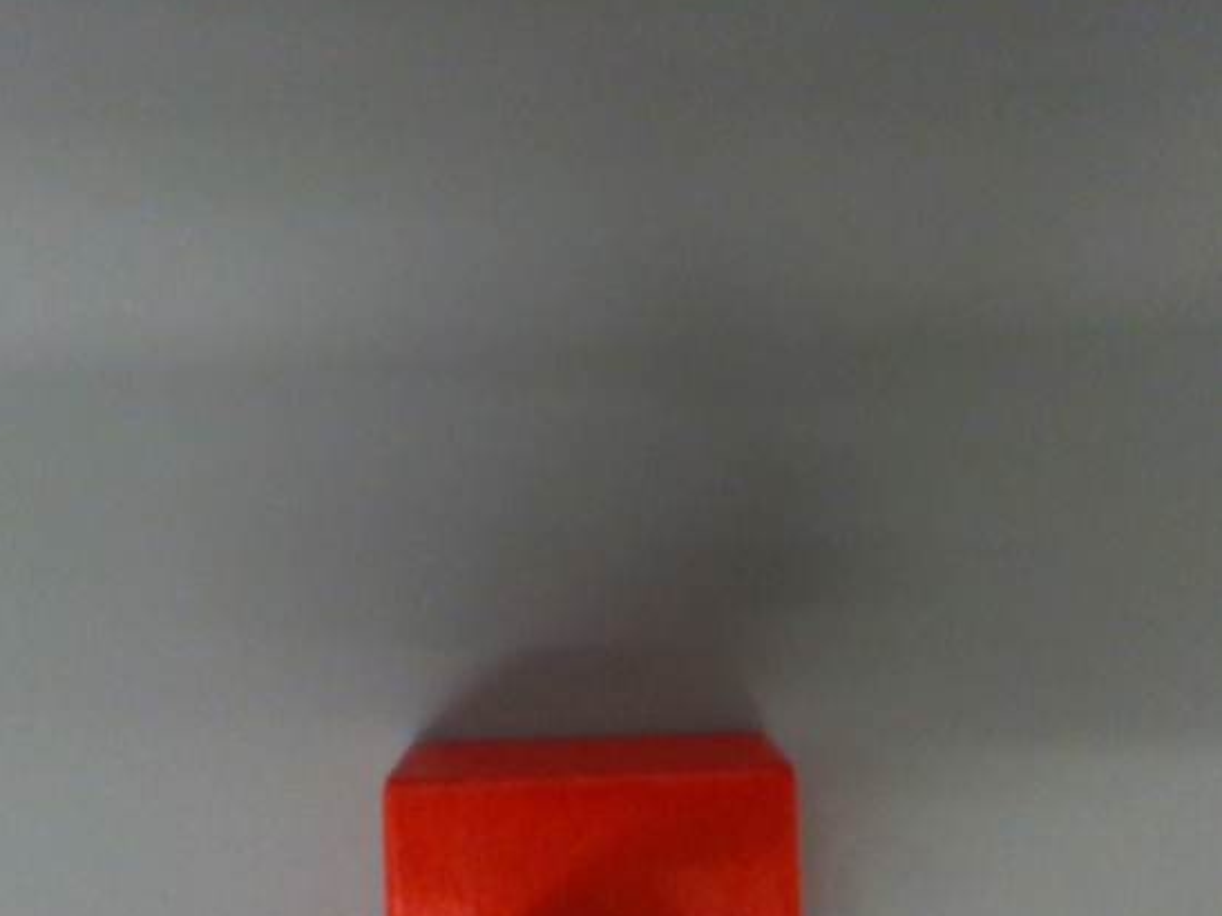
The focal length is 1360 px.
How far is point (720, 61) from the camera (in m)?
0.162
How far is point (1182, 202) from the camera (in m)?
0.164
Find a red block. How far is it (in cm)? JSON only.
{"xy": [566, 843], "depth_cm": 14.7}
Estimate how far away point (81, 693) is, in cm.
16.4
